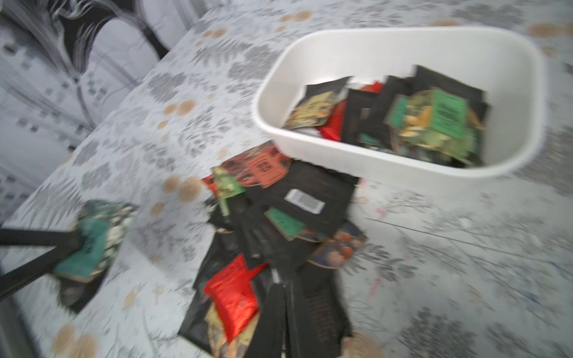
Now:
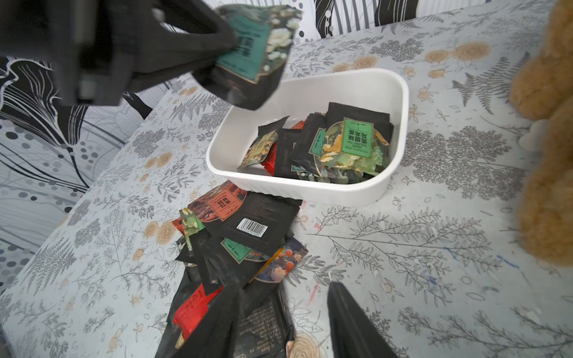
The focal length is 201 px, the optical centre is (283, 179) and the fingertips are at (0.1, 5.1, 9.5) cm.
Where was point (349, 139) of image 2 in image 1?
[439, 113]
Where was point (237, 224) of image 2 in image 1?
[285, 194]
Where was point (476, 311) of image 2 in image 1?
out of view
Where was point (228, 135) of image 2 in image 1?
[276, 87]
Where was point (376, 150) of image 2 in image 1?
[468, 133]
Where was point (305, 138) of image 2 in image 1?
[382, 105]
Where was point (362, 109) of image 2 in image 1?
[454, 80]
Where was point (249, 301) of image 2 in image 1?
[301, 285]
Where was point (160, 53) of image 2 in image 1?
out of view
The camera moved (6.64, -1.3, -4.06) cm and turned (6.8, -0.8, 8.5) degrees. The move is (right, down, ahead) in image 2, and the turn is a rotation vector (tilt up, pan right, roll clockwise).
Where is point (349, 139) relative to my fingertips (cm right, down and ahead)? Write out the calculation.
Same point in image 1: (439, 113)
Lens distortion: small
Corrected for the turn = (439, 113) rotated by (-6.8, 0.8, -8.5) degrees = (428, 116)
Parallax in x = 428 - 349 = 79 px
Pixels from centre = 428 - 283 = 145 px
Depth = (focal length * move right - pixels from centre * move ahead) / parallax = (201 * 6.64 - 145 * (-4.06)) / 79 = (1334.64 - (-588.7)) / 79 = 1923.34 / 79 = 24.3 cm
Right of the camera ≈ 7.9 cm
Down from the camera ≈ -4.5 cm
Offset = (right, down, depth) - fingertips = (7.9, -4.5, 24.3) - (0.1, 5.1, 9.5) = (7.8, -9.6, 14.8) cm
Is that point where the fingertips would close? no
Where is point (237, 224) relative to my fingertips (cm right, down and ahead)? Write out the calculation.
Same point in image 1: (285, 194)
Lens distortion: small
Corrected for the turn = (285, 194) rotated by (-6.8, 0.8, -8.5) degrees = (292, 218)
Parallax in x = 292 - 237 = 55 px
Pixels from centre = 292 - 283 = 9 px
Depth = (focal length * move right - pixels from centre * move ahead) / parallax = (201 * 6.64 - 9 * (-4.06)) / 55 = (1334.64 - (-36.54)) / 55 = 1371.18 / 55 = 24.9 cm
Right of the camera ≈ -5.7 cm
Down from the camera ≈ 5.2 cm
Offset = (right, down, depth) - fingertips = (-5.7, 5.2, 24.9) - (0.1, 5.1, 9.5) = (-5.8, 0.1, 15.4) cm
Is that point where the fingertips would close? no
